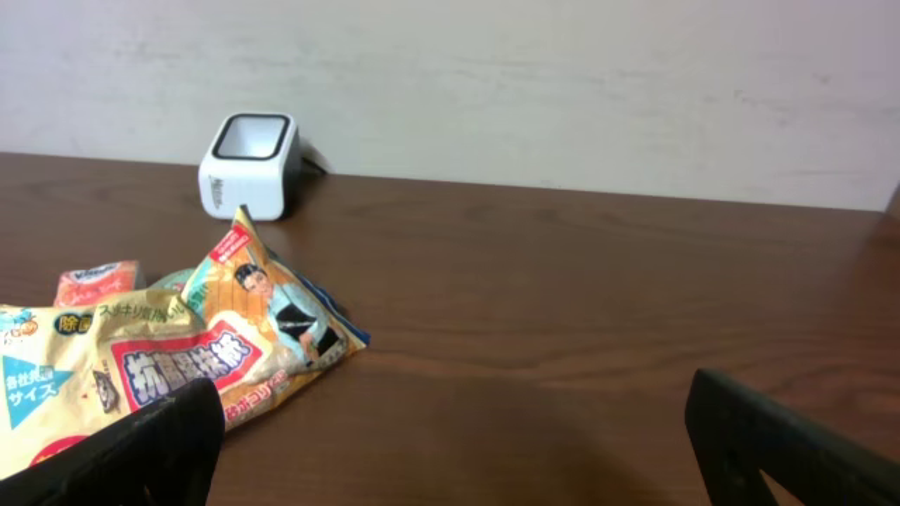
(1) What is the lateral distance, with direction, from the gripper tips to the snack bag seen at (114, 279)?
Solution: left: 25.3 centimeters
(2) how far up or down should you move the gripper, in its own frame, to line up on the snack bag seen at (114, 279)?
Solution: down: 9.0 centimeters
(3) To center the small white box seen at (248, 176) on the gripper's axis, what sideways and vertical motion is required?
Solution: left: 20.4 centimeters; down: 5.2 centimeters
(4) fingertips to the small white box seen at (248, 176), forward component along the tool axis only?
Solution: 37.9 centimeters
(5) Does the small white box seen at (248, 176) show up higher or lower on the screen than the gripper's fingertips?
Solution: higher
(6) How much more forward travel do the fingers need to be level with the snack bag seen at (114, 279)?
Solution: 23.0 centimeters
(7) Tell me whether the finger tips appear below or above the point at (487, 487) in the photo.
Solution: above
